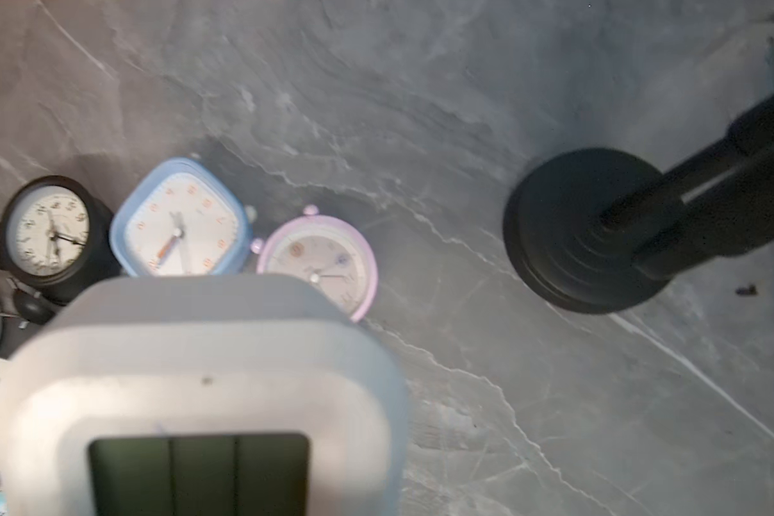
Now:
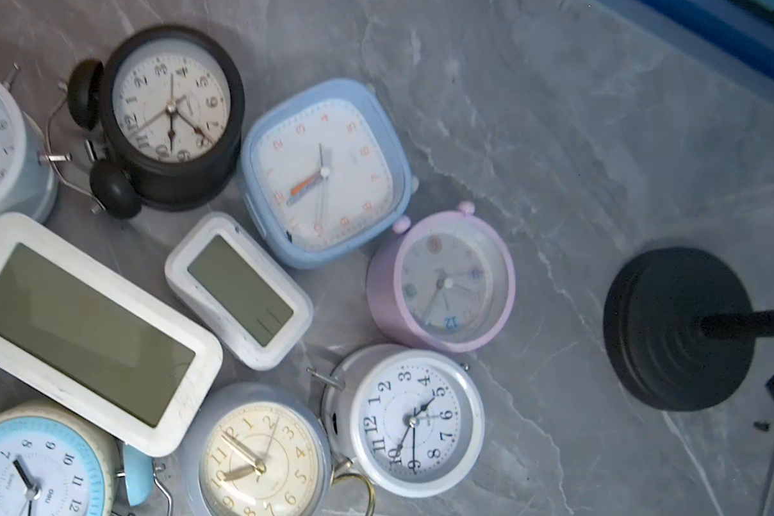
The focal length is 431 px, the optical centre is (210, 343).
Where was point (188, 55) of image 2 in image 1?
[56, 193]
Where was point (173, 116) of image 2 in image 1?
[55, 239]
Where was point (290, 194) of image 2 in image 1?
[158, 258]
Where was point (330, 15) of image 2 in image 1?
[172, 108]
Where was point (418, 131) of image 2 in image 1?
[269, 162]
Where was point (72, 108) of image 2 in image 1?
out of view
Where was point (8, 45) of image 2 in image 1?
out of view
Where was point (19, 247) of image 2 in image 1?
out of view
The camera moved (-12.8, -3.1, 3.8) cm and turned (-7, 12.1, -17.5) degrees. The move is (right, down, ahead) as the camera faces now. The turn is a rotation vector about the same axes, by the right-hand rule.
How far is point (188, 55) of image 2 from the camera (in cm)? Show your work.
Same point in image 1: (56, 193)
Lens distortion: small, but non-square pixels can throw off triangulation
Depth ~ 24.5 cm
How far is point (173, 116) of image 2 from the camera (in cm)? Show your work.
Same point in image 1: (55, 239)
Lens distortion: small, but non-square pixels can throw off triangulation
Depth ~ 24.7 cm
